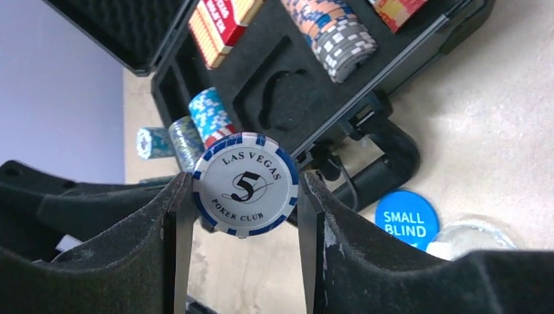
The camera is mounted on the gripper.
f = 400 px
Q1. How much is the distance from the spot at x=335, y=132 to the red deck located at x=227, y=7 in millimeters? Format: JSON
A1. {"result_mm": 157}

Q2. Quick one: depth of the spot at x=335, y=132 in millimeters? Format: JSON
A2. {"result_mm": 303}

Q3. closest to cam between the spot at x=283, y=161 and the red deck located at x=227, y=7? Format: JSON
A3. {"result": "spot at x=283, y=161"}

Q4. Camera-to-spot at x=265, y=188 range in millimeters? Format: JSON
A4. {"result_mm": 149}

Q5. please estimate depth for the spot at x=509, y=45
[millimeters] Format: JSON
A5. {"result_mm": 253}

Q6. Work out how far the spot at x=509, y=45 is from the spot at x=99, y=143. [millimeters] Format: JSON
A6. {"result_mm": 641}

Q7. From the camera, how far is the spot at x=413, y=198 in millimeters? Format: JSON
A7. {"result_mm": 302}

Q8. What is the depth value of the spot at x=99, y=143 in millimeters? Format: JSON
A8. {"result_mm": 690}

